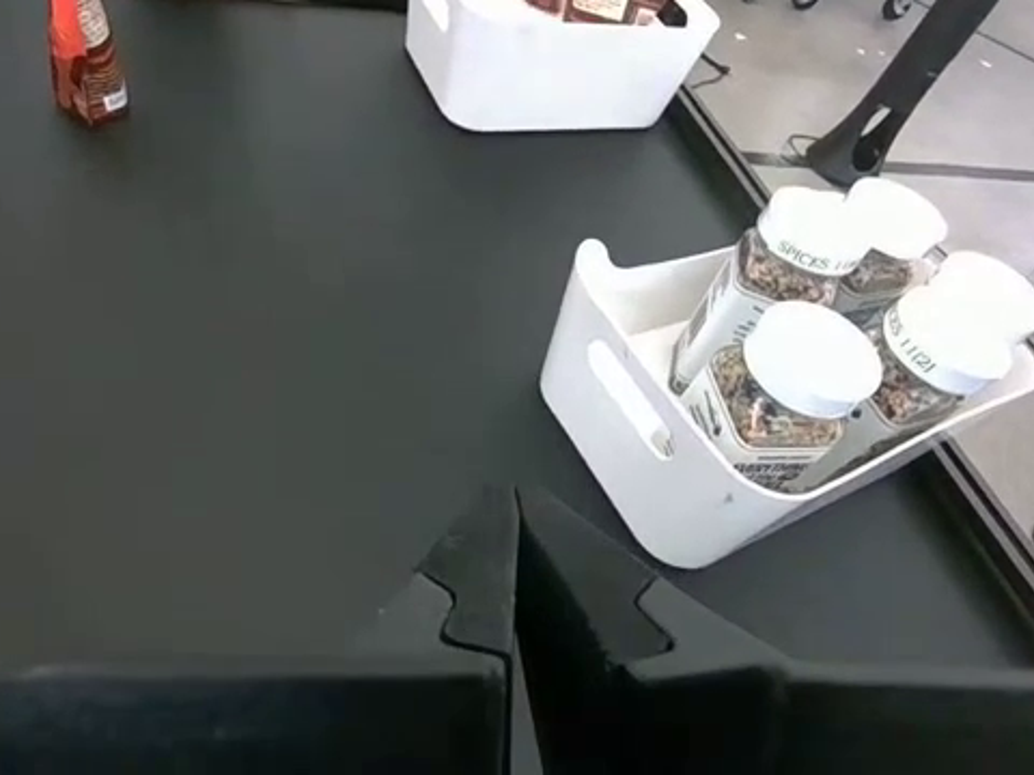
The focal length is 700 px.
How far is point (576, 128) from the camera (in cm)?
51.0
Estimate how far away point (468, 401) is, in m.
0.341
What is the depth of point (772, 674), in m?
0.036
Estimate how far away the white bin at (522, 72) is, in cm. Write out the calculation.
Real span ≈ 19.7 cm
Opposite edges: (416, 65), (692, 65)
Apparent span = 692 - 416 = 276 px
Depth = focal length × real span / apparent span = 700 × 19.7 / 276 = 50.0 cm
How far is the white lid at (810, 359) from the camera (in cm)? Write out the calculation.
Real span ≈ 4.4 cm
Opposite edges: (765, 313), (856, 405)
Apparent span = √((856 - 765)² + (405 - 313)²) = 129 px
Depth = focal length × real span / apparent span = 700 × 4.4 / 129 = 23.9 cm
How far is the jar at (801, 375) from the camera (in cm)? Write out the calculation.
Real span ≈ 6.5 cm
Opposite edges: (718, 449), (855, 328)
Apparent span = √((855 - 718)² + (449 - 328)²) = 183 px
Depth = focal length × real span / apparent span = 700 × 6.5 / 183 = 24.9 cm
